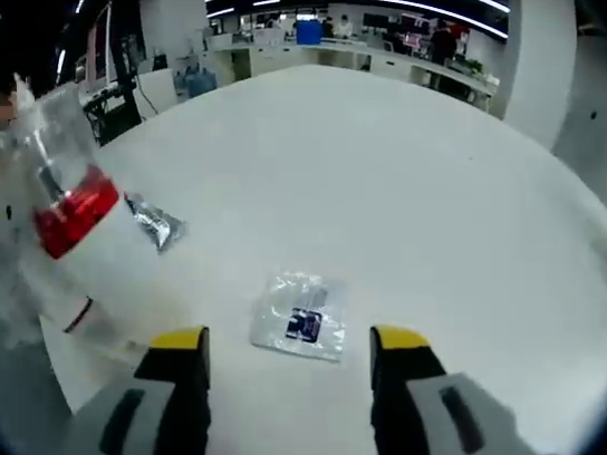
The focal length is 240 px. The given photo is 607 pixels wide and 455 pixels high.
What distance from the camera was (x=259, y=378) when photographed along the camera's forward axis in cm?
12.4

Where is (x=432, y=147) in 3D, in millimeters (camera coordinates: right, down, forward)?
(217, -132, 333)

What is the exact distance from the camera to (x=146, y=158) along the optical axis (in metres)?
0.312

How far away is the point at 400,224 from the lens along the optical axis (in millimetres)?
215

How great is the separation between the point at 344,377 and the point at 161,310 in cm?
14.2

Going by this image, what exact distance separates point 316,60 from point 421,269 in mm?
2871

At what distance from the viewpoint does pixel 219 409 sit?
10.6 cm

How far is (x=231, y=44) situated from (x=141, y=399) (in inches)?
155.44

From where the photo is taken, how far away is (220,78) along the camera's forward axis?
286.7 cm

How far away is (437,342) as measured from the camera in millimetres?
136

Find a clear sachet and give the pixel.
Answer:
[297, 316]

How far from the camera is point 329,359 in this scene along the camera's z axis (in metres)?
0.134

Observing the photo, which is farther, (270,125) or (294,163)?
(270,125)

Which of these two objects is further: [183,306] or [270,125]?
[270,125]

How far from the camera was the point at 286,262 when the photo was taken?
7.32 inches

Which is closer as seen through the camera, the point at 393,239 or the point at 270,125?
the point at 393,239

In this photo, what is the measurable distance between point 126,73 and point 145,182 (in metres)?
0.526

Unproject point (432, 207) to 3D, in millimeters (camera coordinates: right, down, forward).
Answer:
(143, -21, 232)
